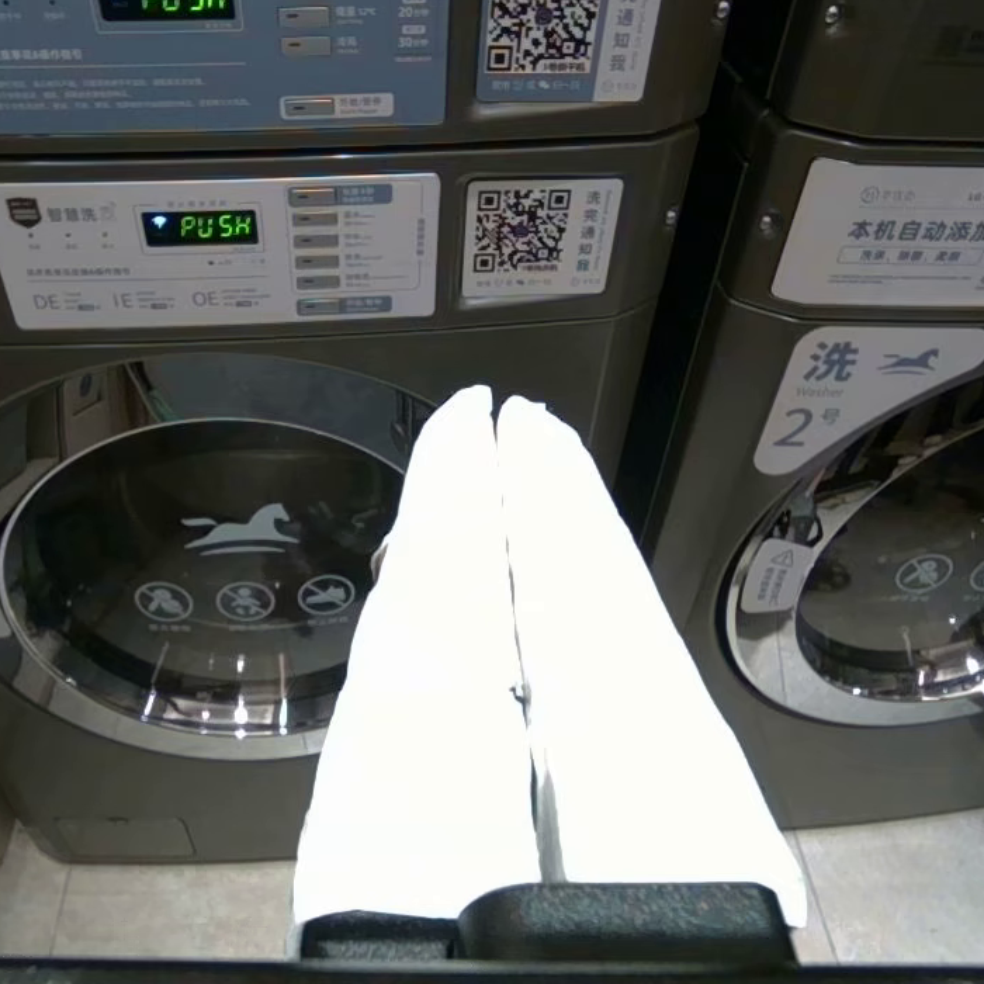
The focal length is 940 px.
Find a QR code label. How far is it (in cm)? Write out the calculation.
Location: (543, 219)
Opposite edges: (467, 237), (614, 237)
Size in pixels = 614 - 467 = 147 px
Actual size ≈ 9.9 cm
Distance from the camera = focal length * actual size / size in pixels = 940 * 9.9 / 147 = 63.3 cm
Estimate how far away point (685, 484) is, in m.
0.815
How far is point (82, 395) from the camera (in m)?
0.668
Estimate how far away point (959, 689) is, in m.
1.037
